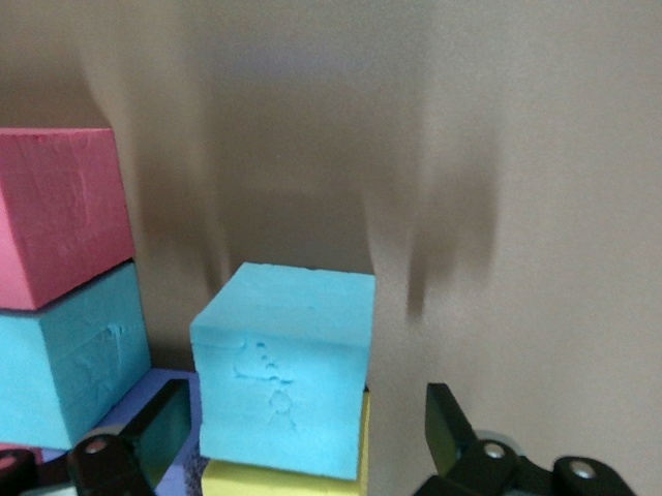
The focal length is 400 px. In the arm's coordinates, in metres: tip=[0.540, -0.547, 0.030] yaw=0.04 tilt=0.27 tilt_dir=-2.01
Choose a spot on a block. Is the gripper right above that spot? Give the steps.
Block: at (284, 377)
Spot straight below the gripper: (309, 403)
Gap right in the image ≈ -0.002 m
Gap up in the image ≈ 0.029 m
Image right, in the arm's axes = (cos(yaw), sin(yaw)) = (cos(0.04), sin(0.04)) = (0.999, 0.040)
Image up, in the arm's axes = (-sin(yaw), cos(yaw)) = (-0.040, 0.999)
Move = gap right × image right + gap up × image up = -0.002 × (0.999, 0.040) + 0.029 × (-0.040, 0.999) = (-0.003, 0.029) m
New position = tip + move = (0.540, -0.547) + (-0.003, 0.029) = (0.537, -0.518) m
Length of the move = √((-0.003)² + 0.029²) = 0.029 m
Lined up (within 0.02 m)? 0.029 ≥ 0.02, so no
